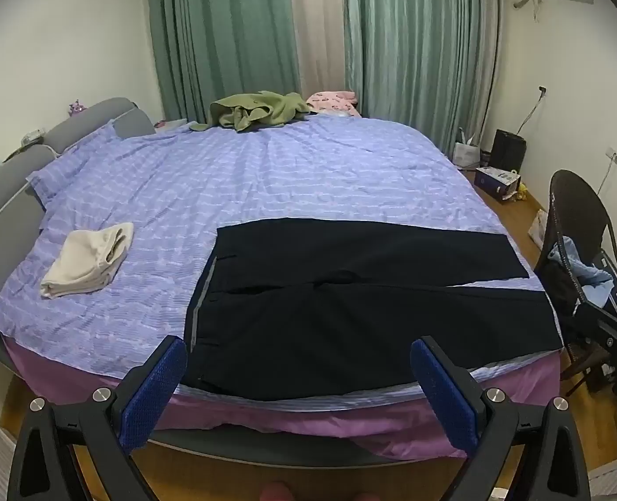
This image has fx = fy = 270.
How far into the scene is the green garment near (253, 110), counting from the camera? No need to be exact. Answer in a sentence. From where the picture was taken, the green garment near (253, 110) is about 1375 mm away.
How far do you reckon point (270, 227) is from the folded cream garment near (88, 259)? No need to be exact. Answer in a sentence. The vector from point (270, 227) to the folded cream garment near (88, 259) has a length of 540 mm.
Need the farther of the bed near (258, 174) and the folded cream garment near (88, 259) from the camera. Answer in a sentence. Measured from the camera, the farther of the bed near (258, 174) and the folded cream garment near (88, 259) is the bed.
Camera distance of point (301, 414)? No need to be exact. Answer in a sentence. From the viewpoint of this photo, point (301, 414) is 415 mm away.
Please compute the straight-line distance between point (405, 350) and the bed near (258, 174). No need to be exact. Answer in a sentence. Between point (405, 350) and the bed near (258, 174), the distance is 768 mm.
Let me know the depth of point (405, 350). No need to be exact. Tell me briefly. The depth of point (405, 350) is 453 mm.
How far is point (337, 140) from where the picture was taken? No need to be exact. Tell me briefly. Point (337, 140) has a depth from the camera of 1243 mm.
